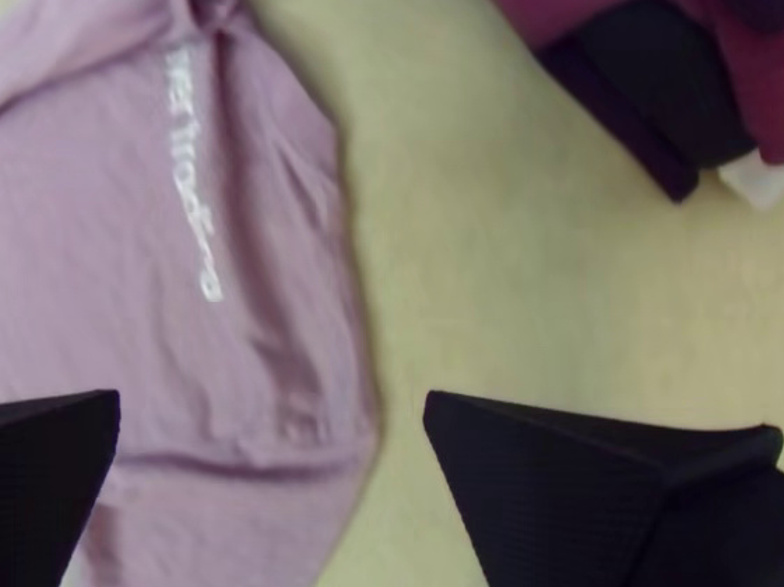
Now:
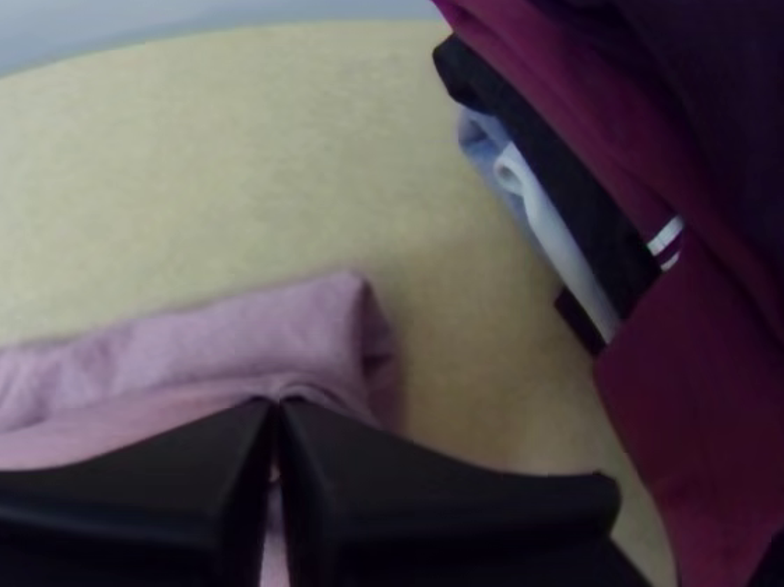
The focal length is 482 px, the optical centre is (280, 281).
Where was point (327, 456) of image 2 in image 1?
on the gripper
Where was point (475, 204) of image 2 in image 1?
out of view
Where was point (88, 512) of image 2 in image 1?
on the gripper
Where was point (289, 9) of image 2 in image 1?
out of view
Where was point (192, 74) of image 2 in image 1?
out of view
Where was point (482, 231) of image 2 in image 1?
out of view
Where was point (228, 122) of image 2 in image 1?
out of view
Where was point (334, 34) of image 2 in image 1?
out of view
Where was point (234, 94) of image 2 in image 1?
out of view
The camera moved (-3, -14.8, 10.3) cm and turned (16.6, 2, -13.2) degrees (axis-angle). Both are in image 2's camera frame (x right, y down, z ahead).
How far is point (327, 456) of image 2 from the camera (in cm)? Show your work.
Match in image 1: it moves with the camera, so can't triangulate
Estimated depth ≈ 6.2 cm
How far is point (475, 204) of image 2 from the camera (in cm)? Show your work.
Match in image 1: out of view, so can't triangulate
Estimated depth ≈ 16.5 cm
